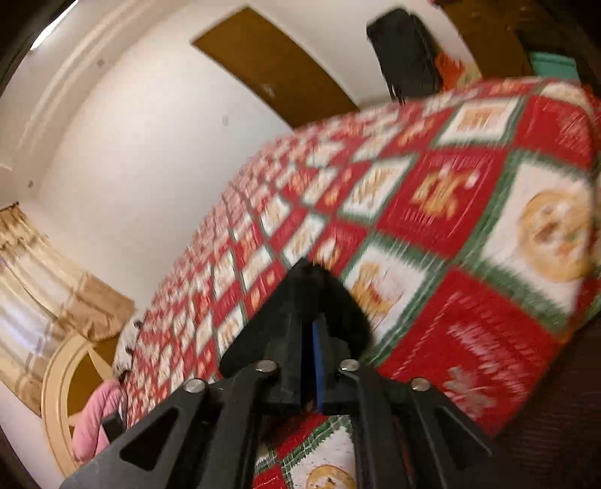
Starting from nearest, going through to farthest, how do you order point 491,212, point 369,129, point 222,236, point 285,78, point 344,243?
point 491,212 → point 344,243 → point 369,129 → point 222,236 → point 285,78

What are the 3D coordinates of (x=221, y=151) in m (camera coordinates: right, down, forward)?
(-0.823, -1.082, 2.048)

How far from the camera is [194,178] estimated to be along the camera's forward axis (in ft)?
6.625

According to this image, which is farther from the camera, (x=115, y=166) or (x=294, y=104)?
(x=294, y=104)

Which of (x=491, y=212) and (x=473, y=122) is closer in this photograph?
(x=491, y=212)

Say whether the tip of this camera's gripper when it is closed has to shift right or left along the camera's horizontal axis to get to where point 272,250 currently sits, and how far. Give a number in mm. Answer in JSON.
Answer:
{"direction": "left", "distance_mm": 55}

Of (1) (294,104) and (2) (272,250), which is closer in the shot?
(2) (272,250)

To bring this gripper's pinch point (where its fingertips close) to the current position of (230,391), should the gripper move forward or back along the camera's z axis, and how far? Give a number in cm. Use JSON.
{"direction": "back", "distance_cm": 6.5}

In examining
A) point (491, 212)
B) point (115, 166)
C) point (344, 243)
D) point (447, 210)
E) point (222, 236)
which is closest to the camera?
point (491, 212)

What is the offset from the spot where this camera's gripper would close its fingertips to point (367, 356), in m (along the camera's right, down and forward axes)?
(0.038, 0.023, 0.000)

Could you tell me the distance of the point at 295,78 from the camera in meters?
1.965

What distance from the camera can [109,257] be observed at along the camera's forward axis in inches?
70.52

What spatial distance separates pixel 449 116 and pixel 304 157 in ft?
1.559

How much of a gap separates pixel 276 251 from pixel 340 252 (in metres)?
0.189

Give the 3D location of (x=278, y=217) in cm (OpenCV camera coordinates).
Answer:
(-5.5, -9.3, 50.3)

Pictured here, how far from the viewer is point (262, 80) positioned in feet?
6.142

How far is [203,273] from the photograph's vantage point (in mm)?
674

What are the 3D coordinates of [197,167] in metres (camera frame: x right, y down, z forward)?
(-1.052, -0.914, 1.999)

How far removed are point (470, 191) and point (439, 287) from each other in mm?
69

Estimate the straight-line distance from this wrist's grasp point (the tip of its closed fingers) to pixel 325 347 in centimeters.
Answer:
3.7

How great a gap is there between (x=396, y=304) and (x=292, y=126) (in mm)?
2555

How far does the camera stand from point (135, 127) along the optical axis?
1578 millimetres

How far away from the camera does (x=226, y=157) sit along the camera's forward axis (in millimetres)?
2086

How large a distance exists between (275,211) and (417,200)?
0.407 m

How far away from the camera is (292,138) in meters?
0.881

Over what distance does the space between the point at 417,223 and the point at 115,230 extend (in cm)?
259.2

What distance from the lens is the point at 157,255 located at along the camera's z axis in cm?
204.5
